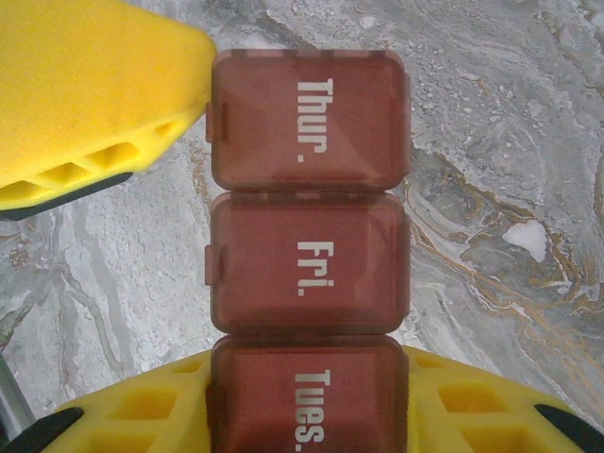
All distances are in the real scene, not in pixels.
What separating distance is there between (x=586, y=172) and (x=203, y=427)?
216 millimetres

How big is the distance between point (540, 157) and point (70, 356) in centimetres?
32.9

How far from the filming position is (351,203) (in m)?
0.073

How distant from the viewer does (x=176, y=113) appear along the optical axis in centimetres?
7.6

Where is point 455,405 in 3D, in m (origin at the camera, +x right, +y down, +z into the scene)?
(0.030, 0.035, 0.071)

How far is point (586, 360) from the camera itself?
0.552 feet

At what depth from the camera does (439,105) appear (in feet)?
0.736

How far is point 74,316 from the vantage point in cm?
26.9

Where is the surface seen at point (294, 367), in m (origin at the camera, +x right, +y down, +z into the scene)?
(-0.002, 0.027, 0.070)

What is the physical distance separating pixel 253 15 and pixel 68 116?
267 mm

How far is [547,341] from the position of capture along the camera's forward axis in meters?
0.175

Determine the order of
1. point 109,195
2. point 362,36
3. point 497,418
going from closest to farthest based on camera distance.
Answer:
point 497,418 → point 362,36 → point 109,195

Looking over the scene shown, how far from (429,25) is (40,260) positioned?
34.2cm

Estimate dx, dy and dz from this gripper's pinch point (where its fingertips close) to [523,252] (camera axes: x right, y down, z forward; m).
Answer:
(0.112, -0.022, 0.095)

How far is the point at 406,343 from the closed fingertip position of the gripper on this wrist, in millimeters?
117

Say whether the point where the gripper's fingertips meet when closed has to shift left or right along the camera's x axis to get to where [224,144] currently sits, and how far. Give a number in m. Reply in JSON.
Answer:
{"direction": "left", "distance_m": 0.017}

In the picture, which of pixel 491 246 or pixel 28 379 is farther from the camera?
pixel 28 379

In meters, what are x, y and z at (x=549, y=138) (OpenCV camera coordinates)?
(0.135, -0.048, 0.199)

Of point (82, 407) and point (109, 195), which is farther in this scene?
point (109, 195)

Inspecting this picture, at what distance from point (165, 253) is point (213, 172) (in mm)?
203

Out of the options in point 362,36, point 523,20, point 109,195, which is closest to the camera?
point 523,20

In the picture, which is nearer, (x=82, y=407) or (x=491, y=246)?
(x=82, y=407)

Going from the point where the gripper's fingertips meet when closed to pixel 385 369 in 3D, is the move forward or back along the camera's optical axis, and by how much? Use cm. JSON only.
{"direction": "back", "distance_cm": 2.2}

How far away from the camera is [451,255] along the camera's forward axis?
19.9 centimetres

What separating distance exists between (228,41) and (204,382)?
0.953 feet

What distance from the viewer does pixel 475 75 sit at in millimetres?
222

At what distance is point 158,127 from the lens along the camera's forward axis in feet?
0.268
